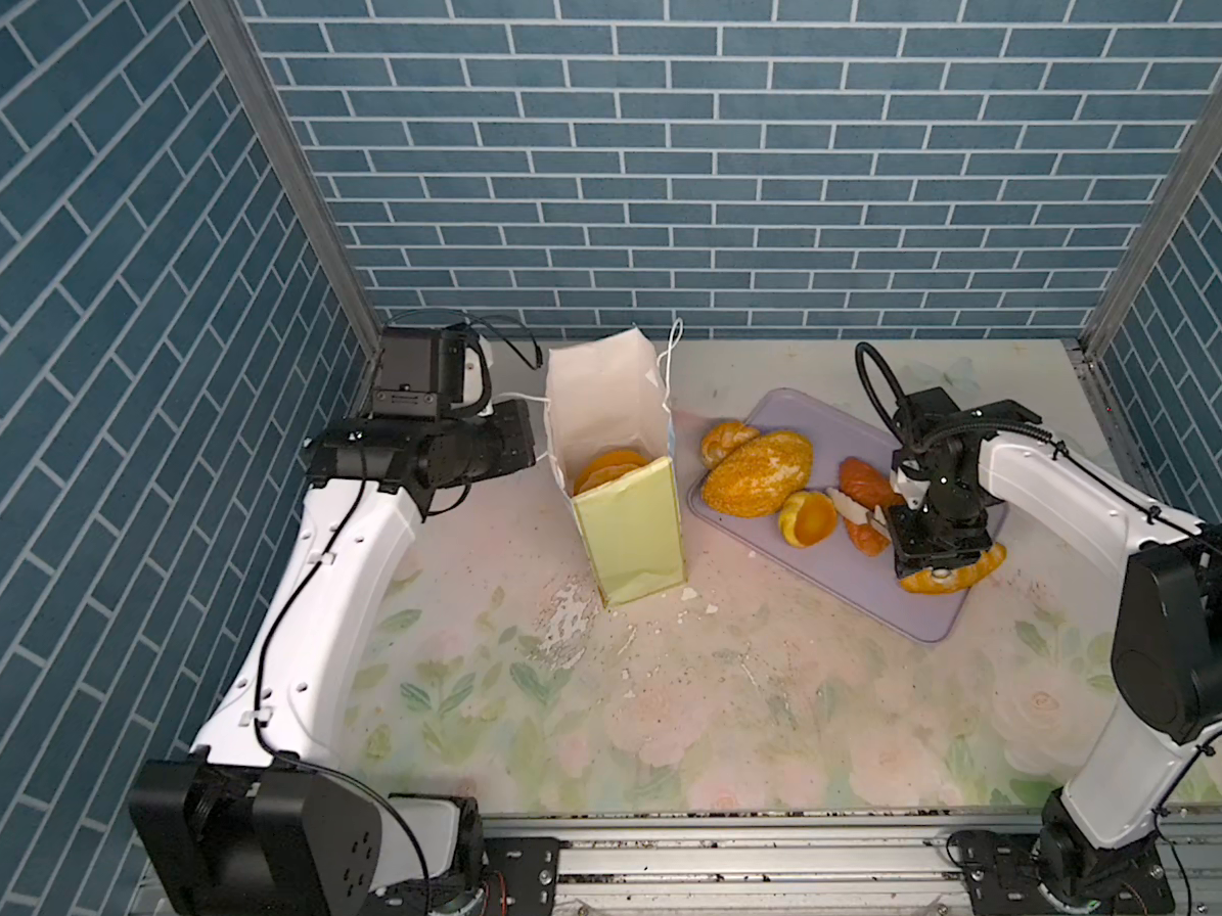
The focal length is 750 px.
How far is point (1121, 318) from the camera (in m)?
1.223
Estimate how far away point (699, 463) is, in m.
1.072
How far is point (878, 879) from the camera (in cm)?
76.5
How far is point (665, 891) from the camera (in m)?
0.747
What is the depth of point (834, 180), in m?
1.056
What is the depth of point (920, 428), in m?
0.783
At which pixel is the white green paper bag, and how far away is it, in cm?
(608, 394), 93.2 cm
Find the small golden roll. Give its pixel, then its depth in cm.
(719, 443), 104.3 cm
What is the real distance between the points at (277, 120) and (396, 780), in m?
0.818
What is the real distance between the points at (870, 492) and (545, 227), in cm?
60.7
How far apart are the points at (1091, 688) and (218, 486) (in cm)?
104.5
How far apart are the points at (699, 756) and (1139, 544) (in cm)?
53.0
